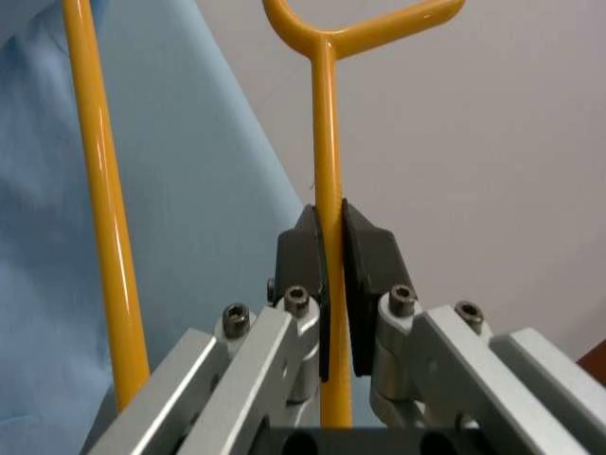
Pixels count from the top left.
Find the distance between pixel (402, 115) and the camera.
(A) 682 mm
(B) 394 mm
A
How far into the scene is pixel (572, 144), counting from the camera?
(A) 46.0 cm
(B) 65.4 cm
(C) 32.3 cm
B
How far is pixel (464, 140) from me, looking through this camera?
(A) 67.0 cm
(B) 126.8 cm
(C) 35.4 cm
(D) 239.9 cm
A
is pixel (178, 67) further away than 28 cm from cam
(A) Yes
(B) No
A
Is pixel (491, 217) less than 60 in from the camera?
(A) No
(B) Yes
B
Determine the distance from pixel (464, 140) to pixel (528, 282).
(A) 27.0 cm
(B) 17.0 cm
A
